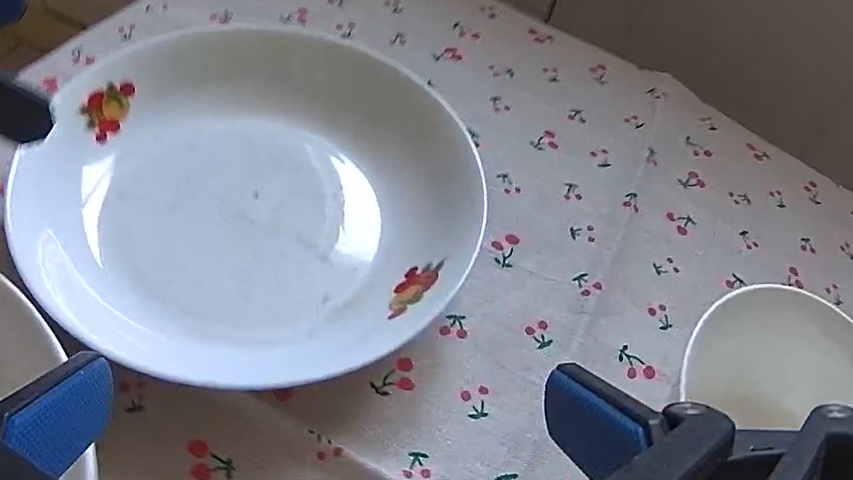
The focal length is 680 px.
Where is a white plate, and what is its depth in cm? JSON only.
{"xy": [245, 209], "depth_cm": 27.3}
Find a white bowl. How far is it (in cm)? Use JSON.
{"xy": [769, 352], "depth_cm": 20.6}
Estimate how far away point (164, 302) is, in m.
0.24
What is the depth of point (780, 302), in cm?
20.1
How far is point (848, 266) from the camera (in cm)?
28.3
